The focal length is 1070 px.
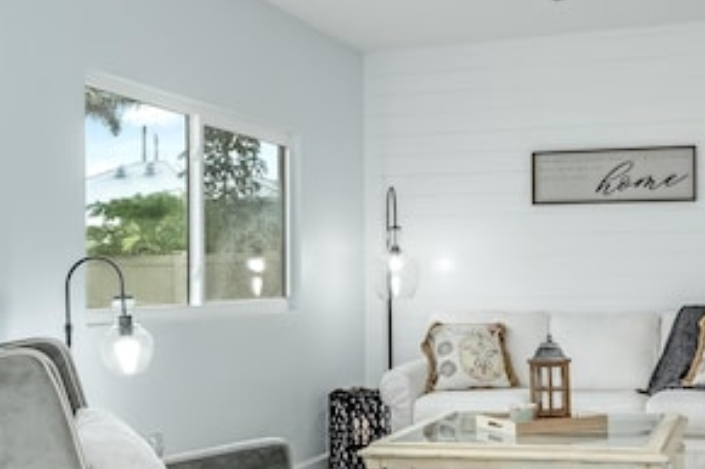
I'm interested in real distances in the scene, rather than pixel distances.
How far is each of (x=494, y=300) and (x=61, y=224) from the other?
314cm

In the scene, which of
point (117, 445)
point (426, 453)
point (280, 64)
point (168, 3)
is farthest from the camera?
point (280, 64)

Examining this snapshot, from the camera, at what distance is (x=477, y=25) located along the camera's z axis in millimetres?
6017

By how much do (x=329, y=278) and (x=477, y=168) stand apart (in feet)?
3.76

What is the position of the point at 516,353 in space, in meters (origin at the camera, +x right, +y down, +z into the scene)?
(0.93, 0.67, 5.98)

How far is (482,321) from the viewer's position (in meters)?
6.07

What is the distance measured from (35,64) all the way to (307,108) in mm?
2284

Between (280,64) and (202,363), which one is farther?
(280,64)

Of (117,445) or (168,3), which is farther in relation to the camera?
(168,3)

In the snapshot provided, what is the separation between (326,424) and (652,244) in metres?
2.11

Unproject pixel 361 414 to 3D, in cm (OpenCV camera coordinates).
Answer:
(5, 95, 565)

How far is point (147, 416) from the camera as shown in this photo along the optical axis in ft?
14.2

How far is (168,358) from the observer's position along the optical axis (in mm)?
4515

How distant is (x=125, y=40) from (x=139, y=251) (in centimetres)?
85

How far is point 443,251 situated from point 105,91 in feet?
9.11

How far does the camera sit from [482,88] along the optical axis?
6473 millimetres

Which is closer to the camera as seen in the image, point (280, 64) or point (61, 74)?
point (61, 74)

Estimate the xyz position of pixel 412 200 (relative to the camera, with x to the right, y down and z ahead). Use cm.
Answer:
(37, -21, 661)

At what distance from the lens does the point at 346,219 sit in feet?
21.0

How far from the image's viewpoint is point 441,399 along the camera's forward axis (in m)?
5.44

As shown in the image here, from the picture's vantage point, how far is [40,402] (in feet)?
7.94

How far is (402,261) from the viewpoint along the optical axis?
20.9 feet

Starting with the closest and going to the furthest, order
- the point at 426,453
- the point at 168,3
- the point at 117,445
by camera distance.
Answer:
the point at 117,445, the point at 426,453, the point at 168,3
